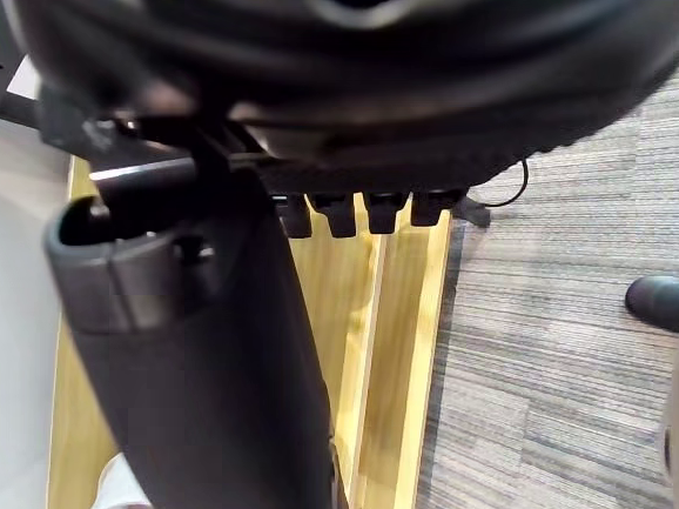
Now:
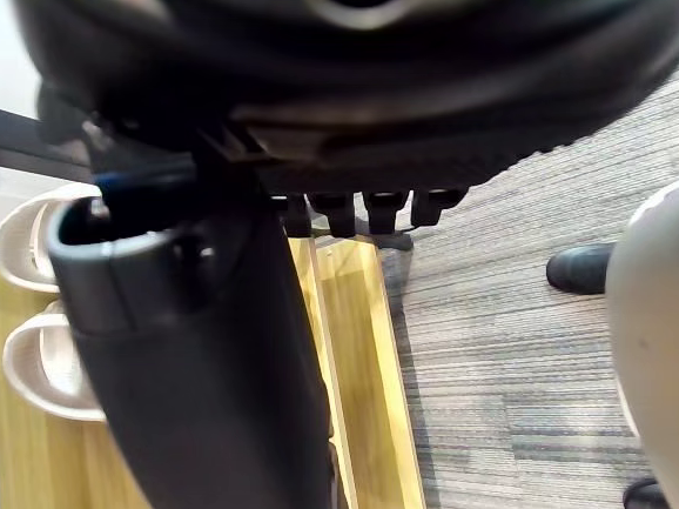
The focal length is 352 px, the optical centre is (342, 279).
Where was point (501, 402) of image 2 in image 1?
[525, 406]
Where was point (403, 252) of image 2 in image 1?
[476, 227]
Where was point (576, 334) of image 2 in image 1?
[632, 365]
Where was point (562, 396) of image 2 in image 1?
[592, 420]
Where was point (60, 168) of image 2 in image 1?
hidden
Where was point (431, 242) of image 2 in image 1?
[510, 225]
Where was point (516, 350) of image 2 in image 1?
[561, 362]
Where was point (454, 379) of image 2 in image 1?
[484, 368]
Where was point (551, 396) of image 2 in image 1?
[580, 417]
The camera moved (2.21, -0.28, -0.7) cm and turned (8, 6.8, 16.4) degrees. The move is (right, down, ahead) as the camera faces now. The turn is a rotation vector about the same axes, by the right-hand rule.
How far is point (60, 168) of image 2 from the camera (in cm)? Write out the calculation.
Match in image 1: hidden, so can't triangulate
Estimated depth ~ 18.9 cm
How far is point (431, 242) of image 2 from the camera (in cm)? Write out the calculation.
Match in image 1: (510, 225)
Lens distortion: small
Without the rotation = (510, 225) rotated by (-8, -6.8, -16.4) degrees = (445, 239)
Shift in x = 445 - 431 = 14 px
Pixels from centre = 445 - 342 = 103 px
Depth = (focal length * move right - pixels from centre * move ahead) / shift = (352 * 2.21 - 103 * (-0.7)) / 14 = (777.92 - (-72.1)) / 14 = 850.02 / 14 = 60.7 cm
